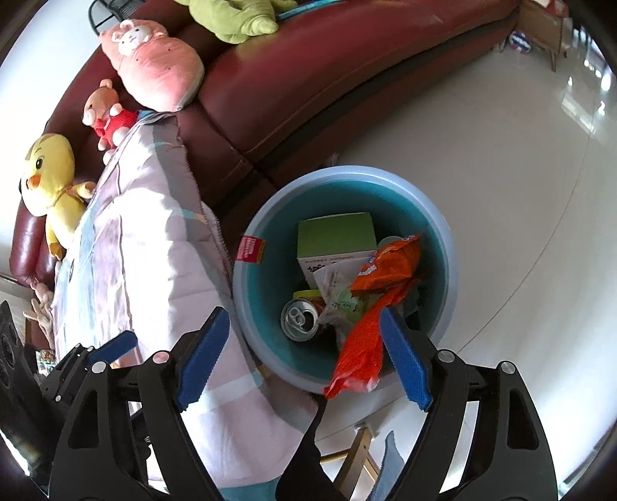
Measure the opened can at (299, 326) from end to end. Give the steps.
True size ≈ 5.5 cm
Edge pixels: (299, 298), (299, 342)
Size in the image = 342 - 298 = 44 px
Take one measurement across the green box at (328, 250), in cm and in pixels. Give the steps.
True size ≈ 9.7 cm
Edge pixels: (296, 257), (376, 240)
Size in the image = √((376 - 296)² + (257 - 240)²) = 82 px
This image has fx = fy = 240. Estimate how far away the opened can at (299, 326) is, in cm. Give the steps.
Depth = focal length · true size / size in the image = 240 · 5.5 / 44 = 30.0 cm
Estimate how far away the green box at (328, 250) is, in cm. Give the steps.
Depth = focal length · true size / size in the image = 240 · 9.7 / 82 = 28.4 cm
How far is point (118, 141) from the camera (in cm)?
53.1
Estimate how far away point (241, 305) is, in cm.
24.8
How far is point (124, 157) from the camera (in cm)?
38.3
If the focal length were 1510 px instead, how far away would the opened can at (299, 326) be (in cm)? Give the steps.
Depth = focal length · true size / size in the image = 1510 · 5.5 / 44 = 188.8 cm
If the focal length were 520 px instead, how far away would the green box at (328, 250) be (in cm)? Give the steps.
Depth = focal length · true size / size in the image = 520 · 9.7 / 82 = 61.5 cm
